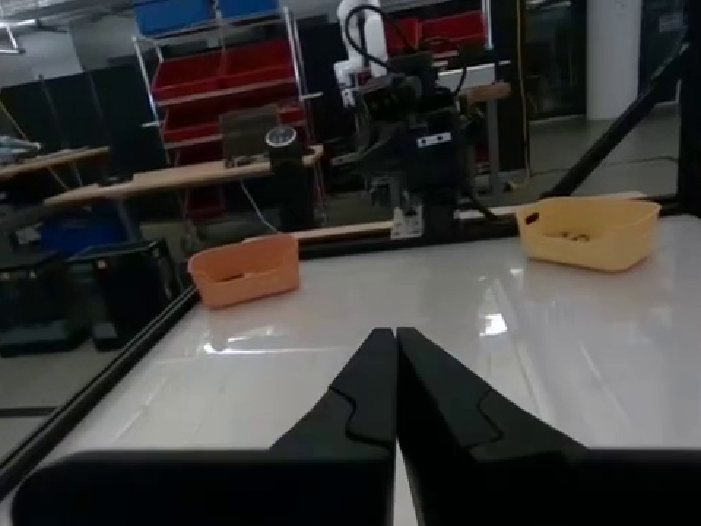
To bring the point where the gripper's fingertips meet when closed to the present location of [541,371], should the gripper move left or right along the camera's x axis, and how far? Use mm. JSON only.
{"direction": "right", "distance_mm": 154}

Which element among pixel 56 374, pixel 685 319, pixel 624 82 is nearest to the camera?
pixel 685 319

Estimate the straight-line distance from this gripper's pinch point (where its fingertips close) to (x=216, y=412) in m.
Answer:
0.362

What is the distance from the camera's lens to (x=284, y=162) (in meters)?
1.755

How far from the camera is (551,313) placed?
0.491 metres

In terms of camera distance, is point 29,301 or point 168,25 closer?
point 29,301

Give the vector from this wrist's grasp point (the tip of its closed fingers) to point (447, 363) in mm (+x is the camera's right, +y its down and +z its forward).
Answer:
(8, -2, -25)

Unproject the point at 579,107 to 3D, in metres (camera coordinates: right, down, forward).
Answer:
(2.159, -1.468, 4.462)

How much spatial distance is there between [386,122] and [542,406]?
0.381 m

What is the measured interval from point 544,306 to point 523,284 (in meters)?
0.062

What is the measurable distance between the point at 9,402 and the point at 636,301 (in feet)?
8.537

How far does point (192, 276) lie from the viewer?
2.105 feet

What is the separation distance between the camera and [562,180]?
2.293ft

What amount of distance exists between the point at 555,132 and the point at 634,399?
4.720 meters

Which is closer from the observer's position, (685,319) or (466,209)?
(685,319)

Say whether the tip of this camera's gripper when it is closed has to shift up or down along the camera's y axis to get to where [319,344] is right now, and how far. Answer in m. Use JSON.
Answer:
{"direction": "down", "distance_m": 0.068}

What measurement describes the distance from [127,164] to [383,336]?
435.2 cm

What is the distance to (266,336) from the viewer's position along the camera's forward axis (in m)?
0.551

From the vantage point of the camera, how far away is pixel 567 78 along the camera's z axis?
14.470ft

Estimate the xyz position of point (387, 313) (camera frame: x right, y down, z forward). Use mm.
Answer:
(44, 59, 557)

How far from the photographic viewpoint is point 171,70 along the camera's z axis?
3706mm

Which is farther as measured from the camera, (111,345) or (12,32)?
(12,32)

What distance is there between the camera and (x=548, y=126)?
4538 mm

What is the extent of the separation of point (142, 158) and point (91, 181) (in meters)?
0.439

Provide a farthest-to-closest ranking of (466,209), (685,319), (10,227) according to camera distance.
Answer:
(10,227)
(466,209)
(685,319)

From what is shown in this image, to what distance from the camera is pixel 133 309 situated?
2462mm

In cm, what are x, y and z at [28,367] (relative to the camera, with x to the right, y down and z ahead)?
(-171.8, 55.8, 248.6)
